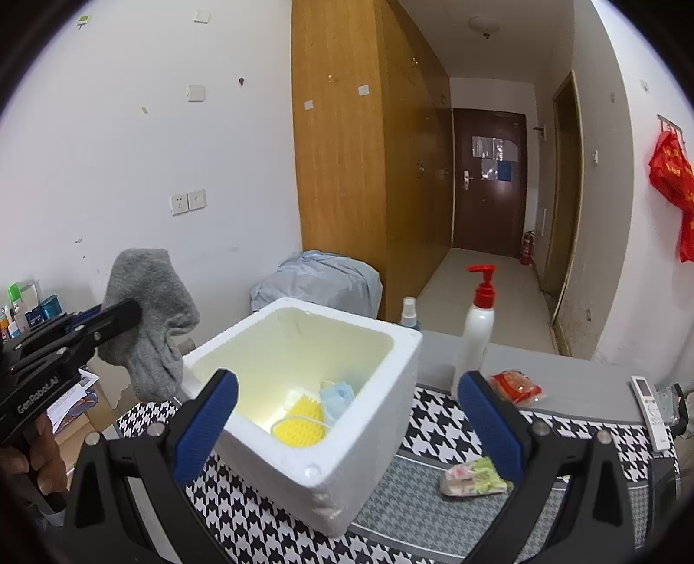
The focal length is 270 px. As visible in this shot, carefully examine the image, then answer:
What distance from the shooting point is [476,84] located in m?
2.40

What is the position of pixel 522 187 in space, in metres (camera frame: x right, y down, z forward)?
(2.289, -1.412, 2.730)

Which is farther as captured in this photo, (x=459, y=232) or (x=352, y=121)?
(x=459, y=232)

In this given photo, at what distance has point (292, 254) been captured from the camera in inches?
64.44

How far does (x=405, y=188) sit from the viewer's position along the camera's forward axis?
1.54m

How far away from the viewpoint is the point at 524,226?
9.562 feet

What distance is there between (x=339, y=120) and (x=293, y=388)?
4.581ft

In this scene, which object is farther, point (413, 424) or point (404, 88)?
point (404, 88)

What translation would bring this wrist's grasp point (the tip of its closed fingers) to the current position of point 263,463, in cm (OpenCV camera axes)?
(-5.1, 6.5, 0.2)

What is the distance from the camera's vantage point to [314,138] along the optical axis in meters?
1.34

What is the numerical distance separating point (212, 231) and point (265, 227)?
34.4 cm

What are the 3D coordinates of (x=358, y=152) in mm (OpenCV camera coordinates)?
(56, -751, 1263)

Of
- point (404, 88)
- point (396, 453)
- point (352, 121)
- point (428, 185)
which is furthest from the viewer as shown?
point (428, 185)

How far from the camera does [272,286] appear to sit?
4.416 feet

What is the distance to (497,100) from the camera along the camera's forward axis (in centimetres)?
236.6

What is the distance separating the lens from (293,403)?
1.051 feet

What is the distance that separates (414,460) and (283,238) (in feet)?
4.78

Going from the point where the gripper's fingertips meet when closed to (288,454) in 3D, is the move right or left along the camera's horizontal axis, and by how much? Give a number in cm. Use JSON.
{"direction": "left", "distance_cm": 3.5}

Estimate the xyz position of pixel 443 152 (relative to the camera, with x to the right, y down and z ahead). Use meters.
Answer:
(1.064, -1.581, 2.494)

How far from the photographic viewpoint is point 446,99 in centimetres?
245.1

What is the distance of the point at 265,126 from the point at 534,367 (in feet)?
5.05

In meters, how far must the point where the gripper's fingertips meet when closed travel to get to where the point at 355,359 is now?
0.15

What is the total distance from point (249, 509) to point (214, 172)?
125.7 centimetres

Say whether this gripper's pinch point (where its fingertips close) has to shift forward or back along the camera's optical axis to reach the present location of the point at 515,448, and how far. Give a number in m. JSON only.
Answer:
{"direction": "back", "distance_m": 0.071}

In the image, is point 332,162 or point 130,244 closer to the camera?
point 130,244

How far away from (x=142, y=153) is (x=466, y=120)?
3.60m

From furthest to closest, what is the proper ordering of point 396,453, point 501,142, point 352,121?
point 501,142 > point 352,121 > point 396,453
